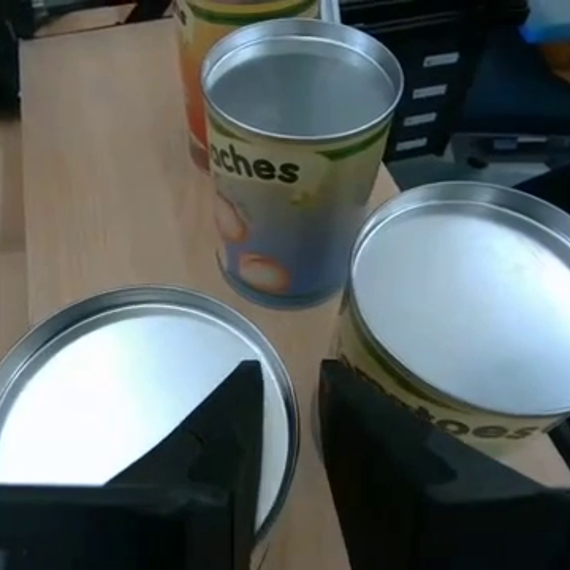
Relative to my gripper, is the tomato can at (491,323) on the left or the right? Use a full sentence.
The tomato can at (491,323) is positioned to the gripper's right.

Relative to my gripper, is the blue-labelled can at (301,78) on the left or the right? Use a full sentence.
The blue-labelled can at (301,78) is positioned to the gripper's right.

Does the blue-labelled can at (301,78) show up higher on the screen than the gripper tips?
Yes.

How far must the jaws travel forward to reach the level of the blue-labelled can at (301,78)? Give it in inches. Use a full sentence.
In the pointing direction, the distance still to close between the jaws and the blue-labelled can at (301,78) is 4.1 inches.

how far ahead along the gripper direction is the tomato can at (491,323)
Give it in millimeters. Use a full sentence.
Along the gripper's pointing direction, the tomato can at (491,323) lies ahead of the fingertips by 19 millimeters.

